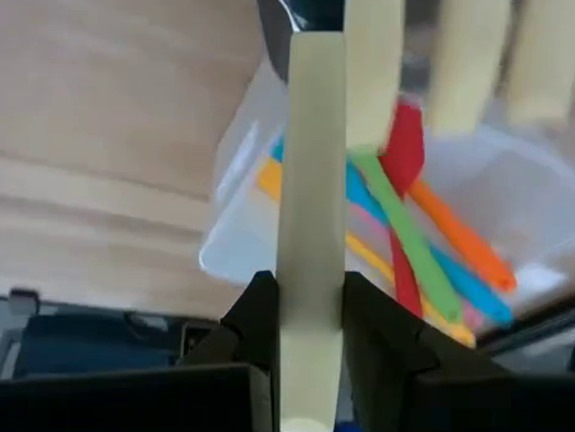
**Pick the farther one: the spot at pixel <5, 244> or the spot at pixel <179, 150>.**
The spot at pixel <5, 244>.

**How far away from the viewer does the spot at pixel <110, 304> sit? (in cm)**
45.6 centimeters.

**How far away from the viewer does the spot at pixel <394, 68> sit? (in cm)**
12.9 centimeters.

**Would you say the spot at pixel <449, 17> or the spot at pixel <264, 200> is farther from the camera?**
The spot at pixel <264, 200>.

**Find the distance between the spot at pixel <110, 304> and the spot at pixel <394, 68>. (in cm)**
42.9 centimeters.

**Please determine how far apart the spot at pixel <179, 150> and the spot at pixel <449, 17> are. (in cm)**
19.0 centimeters.

**What's the depth to the spot at pixel <147, 145>? (in cm)**
26.4 centimeters.

**Kindly provide the distance between the spot at pixel <264, 200> and the spot at pixel <147, 145>. (in cm)**
8.8 centimeters.

